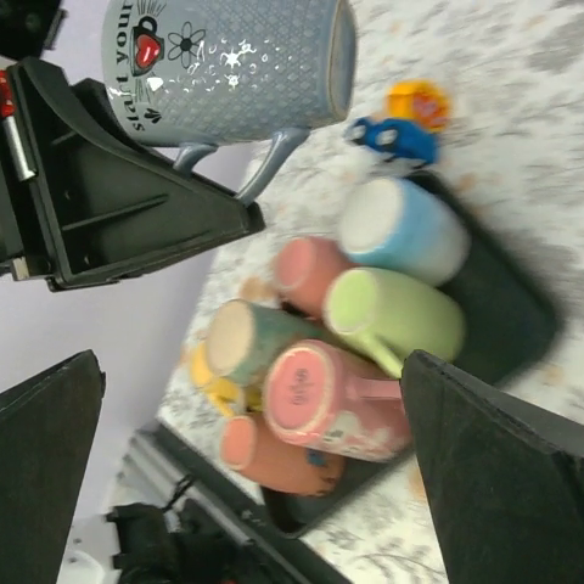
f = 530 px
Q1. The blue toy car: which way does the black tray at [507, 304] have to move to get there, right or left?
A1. Left

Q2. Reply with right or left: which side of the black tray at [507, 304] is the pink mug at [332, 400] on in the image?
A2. Left

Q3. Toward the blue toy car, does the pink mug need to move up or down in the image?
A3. Up

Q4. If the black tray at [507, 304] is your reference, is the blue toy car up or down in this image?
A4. Up

